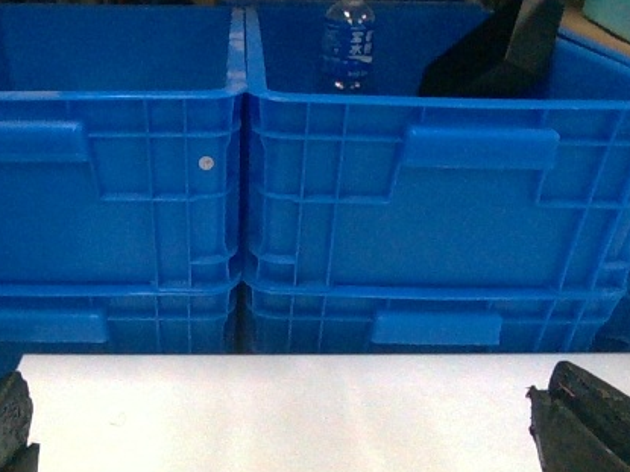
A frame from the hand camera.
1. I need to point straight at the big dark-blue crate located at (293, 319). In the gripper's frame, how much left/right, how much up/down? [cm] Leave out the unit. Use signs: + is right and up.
(4.1, -23.0)
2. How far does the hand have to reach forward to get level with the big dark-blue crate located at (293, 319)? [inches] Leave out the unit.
13.1
